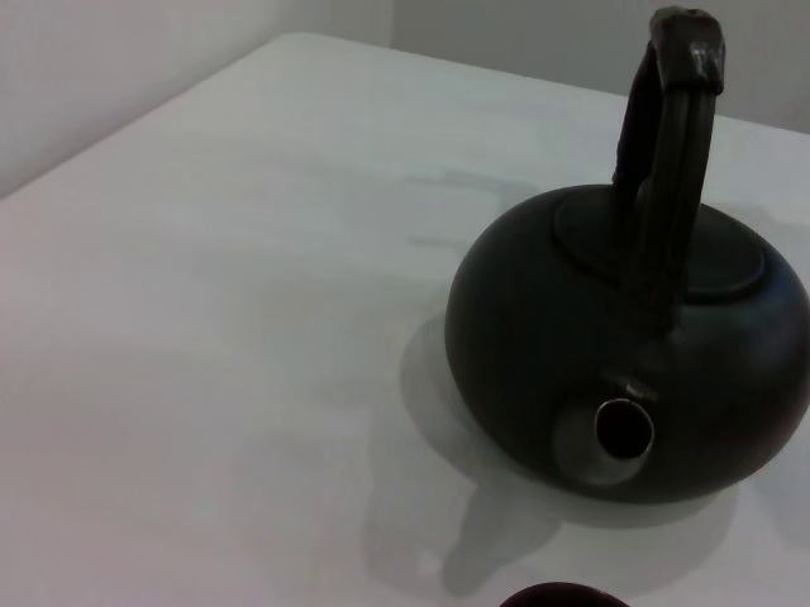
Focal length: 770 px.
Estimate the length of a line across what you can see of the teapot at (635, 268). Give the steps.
Actual size: about 11.6 cm
Edge pixels: (446, 330), (752, 230)
Apparent size = sqrt((752 - 446)^2 + (330 - 230)^2) = 322 px
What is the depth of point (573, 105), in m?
0.598
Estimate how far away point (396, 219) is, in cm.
43.7
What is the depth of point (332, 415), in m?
0.308
